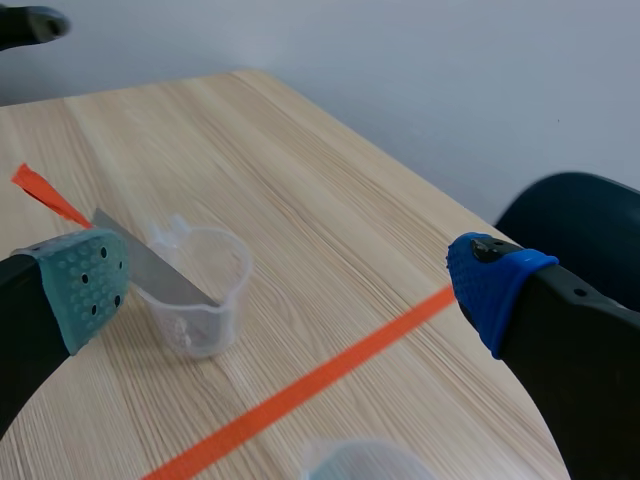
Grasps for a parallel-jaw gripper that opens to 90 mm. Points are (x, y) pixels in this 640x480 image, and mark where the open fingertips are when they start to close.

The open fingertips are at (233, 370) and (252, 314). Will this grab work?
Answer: No

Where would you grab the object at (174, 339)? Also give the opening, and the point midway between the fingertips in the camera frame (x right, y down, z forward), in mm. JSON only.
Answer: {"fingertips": [[215, 297], [273, 295]], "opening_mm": 50, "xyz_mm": [-70, 50, 337]}

